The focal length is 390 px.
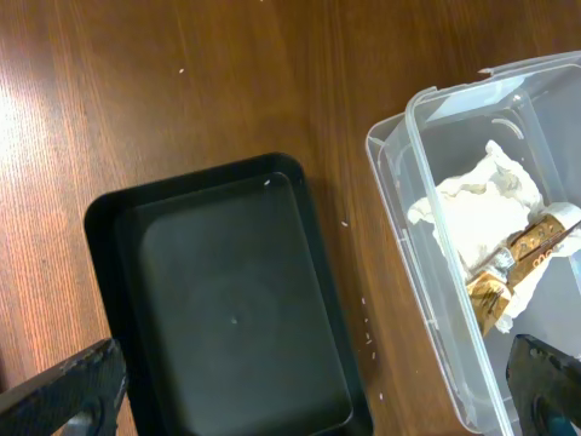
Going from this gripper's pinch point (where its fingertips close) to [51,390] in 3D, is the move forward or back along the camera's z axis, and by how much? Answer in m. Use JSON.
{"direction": "back", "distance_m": 0.021}

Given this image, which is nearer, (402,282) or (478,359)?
(478,359)

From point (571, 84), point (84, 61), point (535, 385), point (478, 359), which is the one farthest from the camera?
point (84, 61)

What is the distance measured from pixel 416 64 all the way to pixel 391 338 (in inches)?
11.23

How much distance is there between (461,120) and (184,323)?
343 mm

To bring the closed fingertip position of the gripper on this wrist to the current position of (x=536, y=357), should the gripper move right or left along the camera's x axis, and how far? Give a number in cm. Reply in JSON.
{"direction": "right", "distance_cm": 4.6}

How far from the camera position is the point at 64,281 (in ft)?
1.198

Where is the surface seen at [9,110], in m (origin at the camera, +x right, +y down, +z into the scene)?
(-0.255, -0.097, 0.375)

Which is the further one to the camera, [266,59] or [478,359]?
[266,59]

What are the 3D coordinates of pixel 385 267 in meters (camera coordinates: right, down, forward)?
(0.095, 0.049, 0.386)

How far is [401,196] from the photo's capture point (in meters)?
0.386

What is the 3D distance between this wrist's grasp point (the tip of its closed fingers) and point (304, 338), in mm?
289

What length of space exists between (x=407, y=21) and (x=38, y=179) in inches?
15.62

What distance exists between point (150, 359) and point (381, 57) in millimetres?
371

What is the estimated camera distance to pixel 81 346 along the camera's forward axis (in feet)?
1.183

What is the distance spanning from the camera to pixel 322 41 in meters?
0.403

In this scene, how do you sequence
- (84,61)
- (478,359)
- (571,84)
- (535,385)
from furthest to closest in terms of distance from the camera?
(84,61) > (571,84) > (478,359) > (535,385)

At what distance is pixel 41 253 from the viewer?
1.200 feet

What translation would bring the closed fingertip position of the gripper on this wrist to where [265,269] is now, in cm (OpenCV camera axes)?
(-2.9, 1.5, 28.1)

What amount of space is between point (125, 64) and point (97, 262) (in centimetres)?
18.8

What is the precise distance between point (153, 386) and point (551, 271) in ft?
1.348

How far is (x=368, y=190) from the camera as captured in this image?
1.285ft

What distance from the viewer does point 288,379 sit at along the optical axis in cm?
36.8

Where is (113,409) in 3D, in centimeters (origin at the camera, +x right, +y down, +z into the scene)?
(-4.0, 4.4, 9.3)

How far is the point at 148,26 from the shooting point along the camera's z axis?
0.392 meters

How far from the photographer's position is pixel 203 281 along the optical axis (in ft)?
1.217
